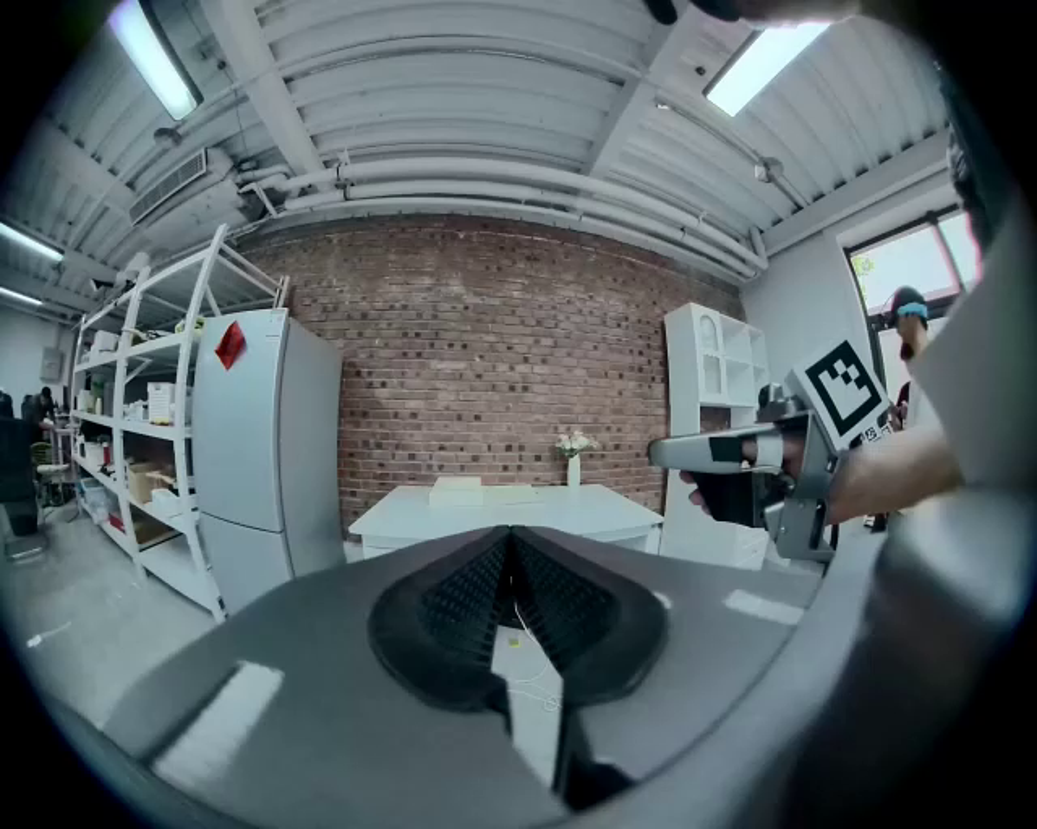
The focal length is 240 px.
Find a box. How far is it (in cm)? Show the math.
Position in the image: (451, 491)
Endpoints: (430, 491), (482, 491)
Span in the image = 482 - 430 = 52 px
Real span ≈ 24.1 cm
Distance = focal length · real span / span in the image = 240 · 24.1 / 52 = 111.2 cm
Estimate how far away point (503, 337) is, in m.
1.457
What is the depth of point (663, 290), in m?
1.733
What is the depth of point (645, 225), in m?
1.422
